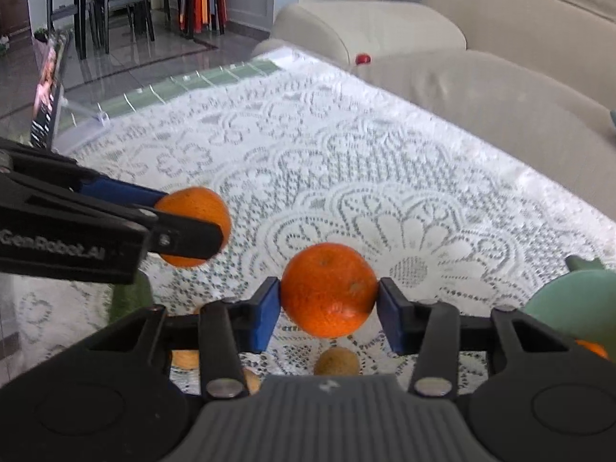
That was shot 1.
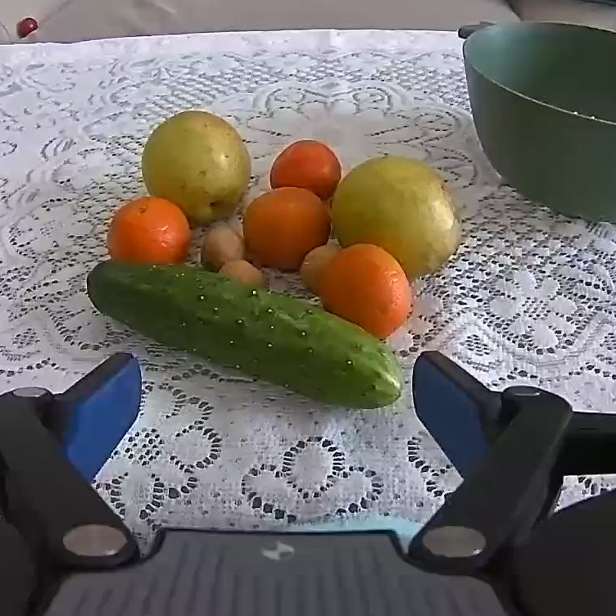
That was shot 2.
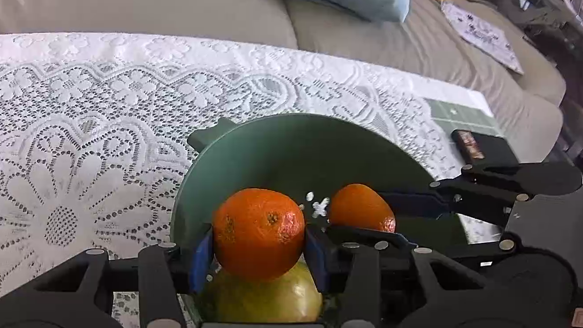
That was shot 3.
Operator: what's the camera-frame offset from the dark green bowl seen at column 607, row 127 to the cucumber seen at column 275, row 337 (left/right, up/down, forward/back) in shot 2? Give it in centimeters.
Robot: left by 18 cm, down by 10 cm, back by 4 cm
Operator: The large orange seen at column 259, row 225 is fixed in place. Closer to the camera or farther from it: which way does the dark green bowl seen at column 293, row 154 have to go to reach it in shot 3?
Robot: closer
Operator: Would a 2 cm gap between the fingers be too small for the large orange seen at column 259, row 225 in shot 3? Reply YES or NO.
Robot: YES
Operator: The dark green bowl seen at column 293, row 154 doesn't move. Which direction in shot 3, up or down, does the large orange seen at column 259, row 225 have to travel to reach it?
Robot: up
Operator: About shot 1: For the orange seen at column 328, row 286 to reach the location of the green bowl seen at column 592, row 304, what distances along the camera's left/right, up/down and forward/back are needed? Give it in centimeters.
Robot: right by 18 cm, down by 4 cm, forward by 5 cm
